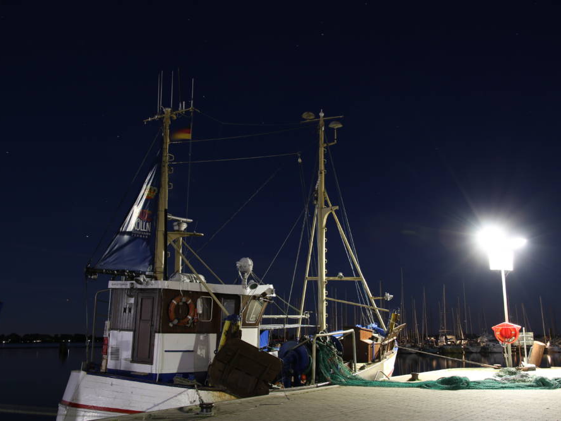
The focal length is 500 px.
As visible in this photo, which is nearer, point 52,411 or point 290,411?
point 290,411

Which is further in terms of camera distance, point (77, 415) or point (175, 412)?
point (77, 415)

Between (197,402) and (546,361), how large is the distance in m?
19.8

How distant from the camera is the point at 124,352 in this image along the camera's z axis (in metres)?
12.8

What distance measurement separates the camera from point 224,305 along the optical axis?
13580 mm

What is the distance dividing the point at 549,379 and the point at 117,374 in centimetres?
1063

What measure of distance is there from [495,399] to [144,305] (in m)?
8.30

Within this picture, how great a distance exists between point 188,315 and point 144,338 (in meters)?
1.23

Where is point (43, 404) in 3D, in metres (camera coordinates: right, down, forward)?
(-20.50, 16.84, 43.09)

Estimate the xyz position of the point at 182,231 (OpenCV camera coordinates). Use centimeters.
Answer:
(-319, 70, 1610)

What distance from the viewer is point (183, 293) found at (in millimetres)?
12855

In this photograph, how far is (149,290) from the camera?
498 inches

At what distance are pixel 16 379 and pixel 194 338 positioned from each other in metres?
64.7

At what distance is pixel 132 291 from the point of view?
13.0 metres

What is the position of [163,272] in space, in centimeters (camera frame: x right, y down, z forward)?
(-341, 180, 1444)

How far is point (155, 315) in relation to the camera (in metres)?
12.4

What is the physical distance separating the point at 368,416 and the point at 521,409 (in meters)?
2.77

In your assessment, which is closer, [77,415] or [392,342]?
[77,415]

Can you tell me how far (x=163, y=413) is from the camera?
807 cm

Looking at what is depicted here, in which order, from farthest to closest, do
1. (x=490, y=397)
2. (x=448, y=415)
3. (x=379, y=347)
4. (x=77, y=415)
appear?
(x=379, y=347)
(x=77, y=415)
(x=490, y=397)
(x=448, y=415)

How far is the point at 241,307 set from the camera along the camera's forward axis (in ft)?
45.6

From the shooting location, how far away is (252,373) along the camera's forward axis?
10938mm

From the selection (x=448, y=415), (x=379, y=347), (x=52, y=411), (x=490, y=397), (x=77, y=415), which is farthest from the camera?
(x=52, y=411)
